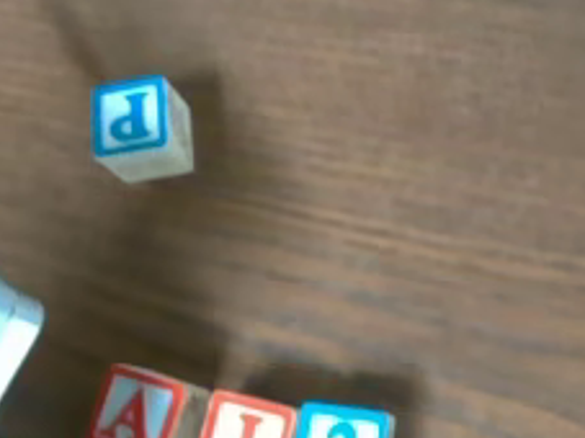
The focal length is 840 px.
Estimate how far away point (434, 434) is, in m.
0.305
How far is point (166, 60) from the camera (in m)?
0.355
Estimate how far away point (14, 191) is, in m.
0.349
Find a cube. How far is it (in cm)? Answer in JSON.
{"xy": [140, 112], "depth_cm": 31.5}
